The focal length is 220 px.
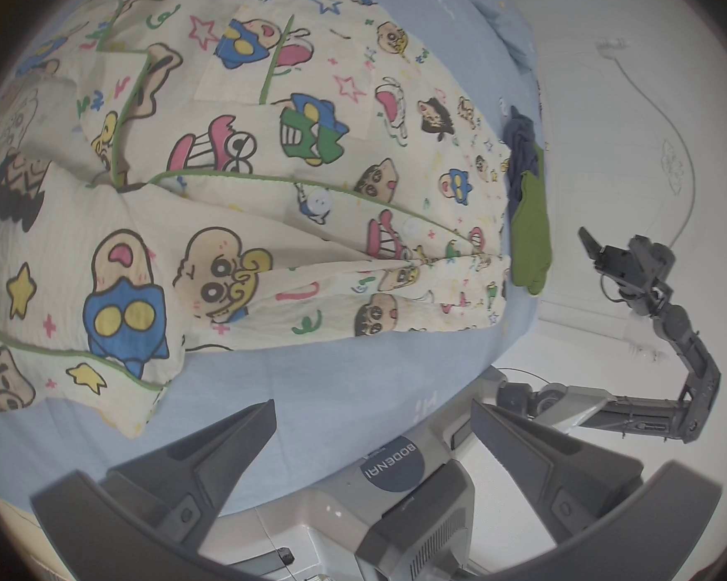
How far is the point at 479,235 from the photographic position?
262mm

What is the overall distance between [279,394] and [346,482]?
13.0 cm

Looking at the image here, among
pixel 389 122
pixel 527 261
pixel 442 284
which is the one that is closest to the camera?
pixel 389 122

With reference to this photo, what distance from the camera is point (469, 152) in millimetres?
233

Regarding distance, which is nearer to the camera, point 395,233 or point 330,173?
point 330,173

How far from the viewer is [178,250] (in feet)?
0.24

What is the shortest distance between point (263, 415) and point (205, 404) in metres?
0.06

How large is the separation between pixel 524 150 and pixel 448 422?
51.8 cm

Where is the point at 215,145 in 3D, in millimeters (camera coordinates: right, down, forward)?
(-73, -72, 82)

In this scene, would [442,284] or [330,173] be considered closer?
[330,173]

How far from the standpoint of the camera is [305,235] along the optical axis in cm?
11.7

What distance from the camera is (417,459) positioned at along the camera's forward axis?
205 millimetres

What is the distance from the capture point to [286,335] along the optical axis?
124 mm

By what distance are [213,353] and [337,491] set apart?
17.6 cm

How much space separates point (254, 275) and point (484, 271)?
272mm

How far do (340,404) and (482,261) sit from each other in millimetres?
228

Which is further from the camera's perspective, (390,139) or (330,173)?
(390,139)

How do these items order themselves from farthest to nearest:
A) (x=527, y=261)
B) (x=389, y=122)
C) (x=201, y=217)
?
(x=527, y=261), (x=389, y=122), (x=201, y=217)

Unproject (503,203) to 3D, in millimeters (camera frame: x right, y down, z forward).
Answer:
(235, -150, 309)

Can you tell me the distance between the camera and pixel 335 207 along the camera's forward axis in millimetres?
132

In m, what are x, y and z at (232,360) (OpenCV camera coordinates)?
(-0.078, 0.041, 0.114)

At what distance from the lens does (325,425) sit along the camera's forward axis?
16.2 cm

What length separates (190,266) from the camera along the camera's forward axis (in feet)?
0.24
